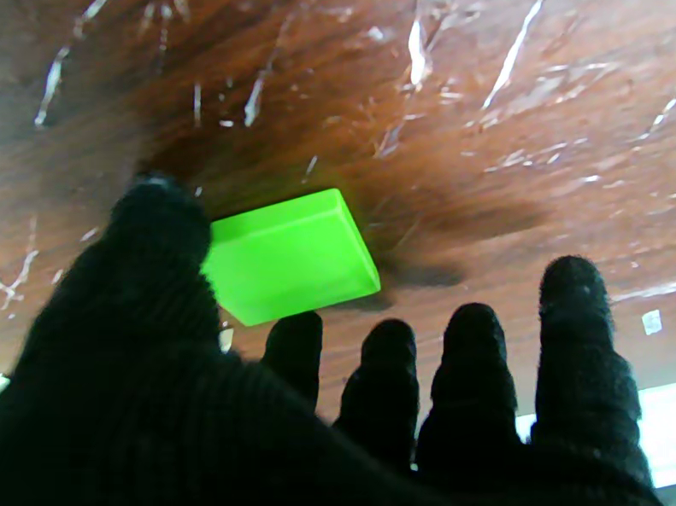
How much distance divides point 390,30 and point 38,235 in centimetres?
10.1

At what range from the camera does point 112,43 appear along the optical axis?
0.270 feet

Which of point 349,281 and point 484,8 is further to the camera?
point 349,281

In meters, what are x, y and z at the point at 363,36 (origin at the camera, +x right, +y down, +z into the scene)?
(0.005, -0.042, 0.087)

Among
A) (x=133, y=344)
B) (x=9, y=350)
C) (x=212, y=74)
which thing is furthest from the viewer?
(x=9, y=350)

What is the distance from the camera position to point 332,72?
0.093 meters

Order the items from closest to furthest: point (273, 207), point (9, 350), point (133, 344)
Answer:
point (133, 344) < point (273, 207) < point (9, 350)

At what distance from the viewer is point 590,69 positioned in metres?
0.099

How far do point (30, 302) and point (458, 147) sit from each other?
0.445 ft

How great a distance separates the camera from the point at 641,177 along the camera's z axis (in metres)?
0.132

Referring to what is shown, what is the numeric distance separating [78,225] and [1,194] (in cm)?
1.8

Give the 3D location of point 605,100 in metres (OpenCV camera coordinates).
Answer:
(0.063, -0.036, 0.106)

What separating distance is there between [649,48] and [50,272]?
0.528 feet

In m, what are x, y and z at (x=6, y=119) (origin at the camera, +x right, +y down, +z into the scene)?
(-0.066, -0.027, 0.092)

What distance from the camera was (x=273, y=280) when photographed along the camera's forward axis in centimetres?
14.1

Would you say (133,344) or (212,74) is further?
(212,74)

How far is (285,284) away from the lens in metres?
0.144

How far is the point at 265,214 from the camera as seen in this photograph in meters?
0.124

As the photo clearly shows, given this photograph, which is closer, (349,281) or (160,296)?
(160,296)

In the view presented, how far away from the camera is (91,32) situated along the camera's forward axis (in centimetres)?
8.0

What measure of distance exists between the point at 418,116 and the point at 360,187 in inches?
1.01

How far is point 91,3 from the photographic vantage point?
7.6cm

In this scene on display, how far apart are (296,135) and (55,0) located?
0.050 m
